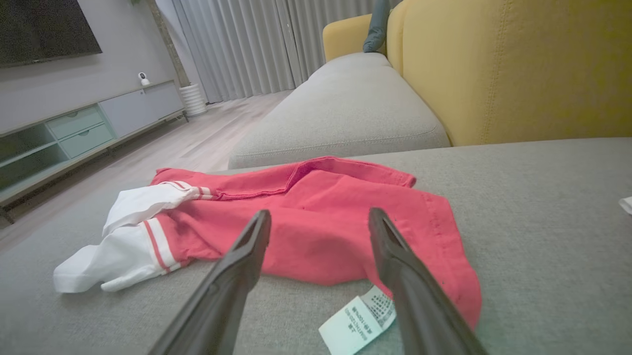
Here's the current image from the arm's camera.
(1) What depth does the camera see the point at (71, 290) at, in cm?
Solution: 22.7 centimetres
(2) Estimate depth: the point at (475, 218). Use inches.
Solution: 8.2 inches
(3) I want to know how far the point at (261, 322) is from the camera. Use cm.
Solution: 16.9 centimetres
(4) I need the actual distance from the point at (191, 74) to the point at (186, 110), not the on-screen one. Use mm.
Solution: 769 millimetres
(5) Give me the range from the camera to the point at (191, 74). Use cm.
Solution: 342.8 centimetres
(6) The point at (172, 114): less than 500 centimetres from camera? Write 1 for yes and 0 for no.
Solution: 1
